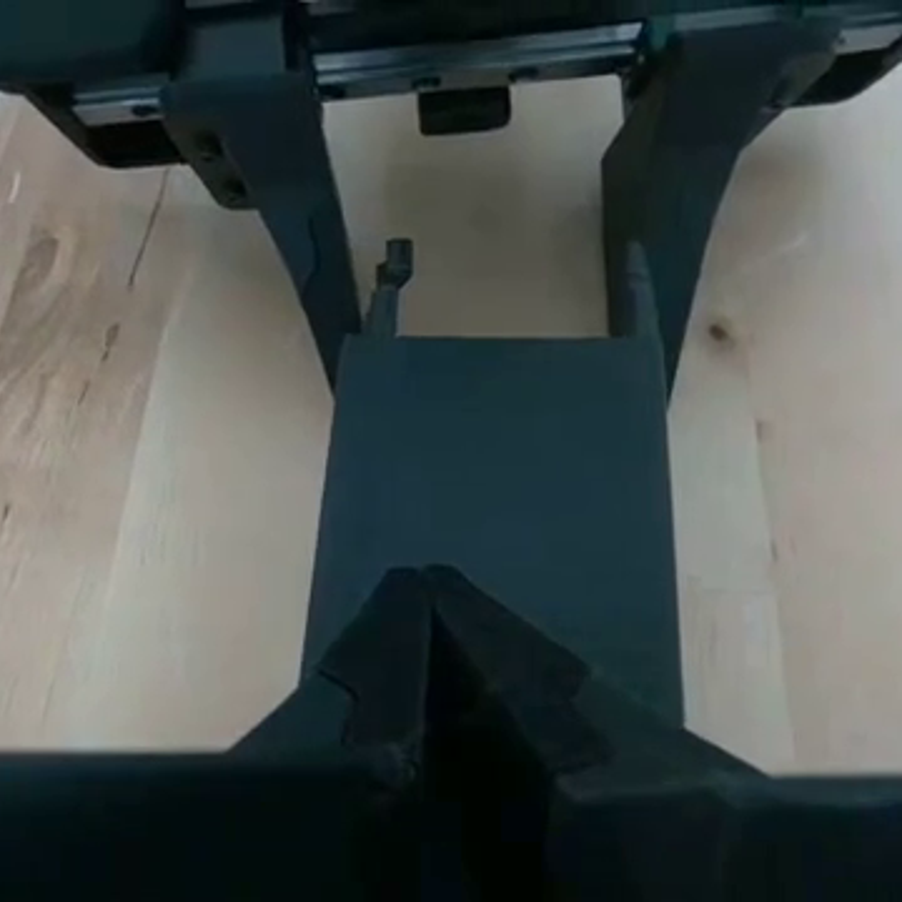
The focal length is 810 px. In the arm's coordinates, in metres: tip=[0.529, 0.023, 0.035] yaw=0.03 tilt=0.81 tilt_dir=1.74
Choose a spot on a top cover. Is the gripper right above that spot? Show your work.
Top cover: at (504, 539)
Going straight down, the gripper lands at: (436, 658)
Error right in the image ≈ 0.012 m
Error up in the image ≈ 0.009 m
Image right, in the arm's axes = (cos(yaw), sin(yaw)) = (cos(0.03), sin(0.03)) = (1.000, 0.030)
Image up, in the arm's axes = (-sin(yaw), cos(yaw)) = (-0.030, 1.000)
Move = error right × image right + error up × image up = 0.012 × (1.000, 0.030) + 0.009 × (-0.030, 1.000) = (0.012, 0.009) m
Target = tip + move = (0.529, 0.023) + (0.012, 0.009) = (0.541, 0.032) m
Length of the move = √(0.012² + 0.009²) = 0.015 m
Lined up (within 0.02 m)? 0.015 < 0.02, so yes
